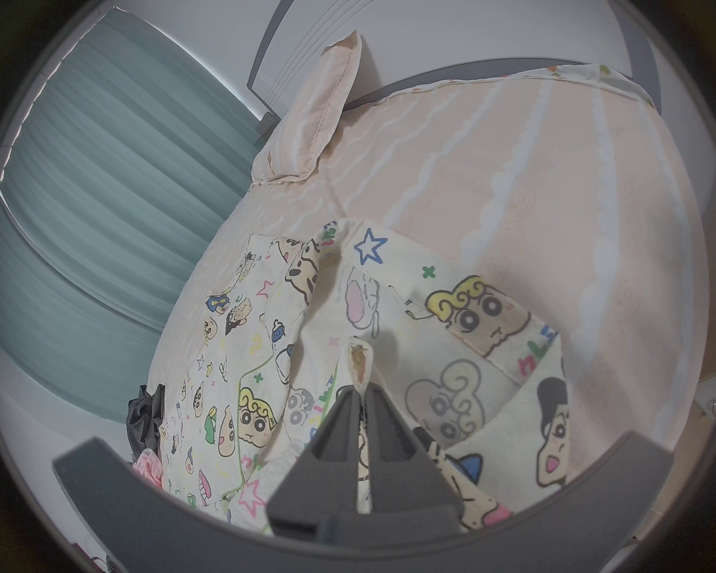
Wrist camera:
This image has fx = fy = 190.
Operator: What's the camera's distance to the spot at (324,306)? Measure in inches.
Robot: 5.6
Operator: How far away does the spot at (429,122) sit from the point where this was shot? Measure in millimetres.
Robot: 213
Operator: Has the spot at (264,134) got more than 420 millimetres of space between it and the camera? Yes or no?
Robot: Yes.
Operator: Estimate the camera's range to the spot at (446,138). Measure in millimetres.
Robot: 175
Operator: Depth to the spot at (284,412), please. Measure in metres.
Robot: 0.124
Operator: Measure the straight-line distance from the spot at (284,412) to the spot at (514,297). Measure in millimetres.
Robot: 167
